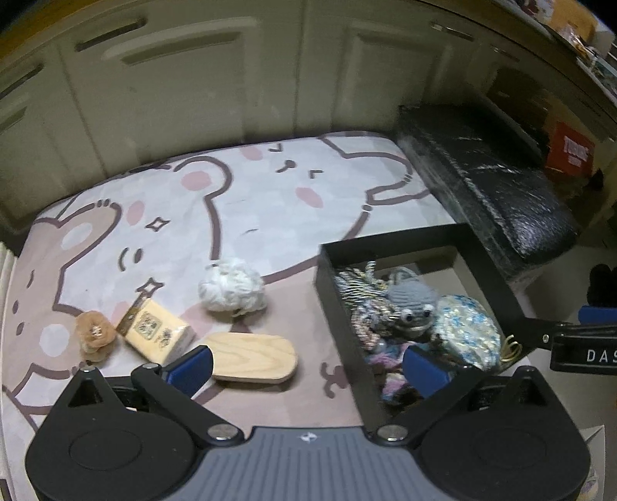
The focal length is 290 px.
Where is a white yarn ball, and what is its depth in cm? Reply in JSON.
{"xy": [231, 285], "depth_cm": 27.1}
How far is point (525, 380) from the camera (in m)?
0.067
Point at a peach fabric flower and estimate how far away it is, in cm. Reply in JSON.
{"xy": [95, 333], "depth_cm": 24.0}
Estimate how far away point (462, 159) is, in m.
0.377
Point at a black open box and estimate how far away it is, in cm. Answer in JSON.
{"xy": [490, 266], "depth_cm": 30.3}
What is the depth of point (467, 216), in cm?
38.1
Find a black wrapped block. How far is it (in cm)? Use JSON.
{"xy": [486, 185], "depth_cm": 35.0}
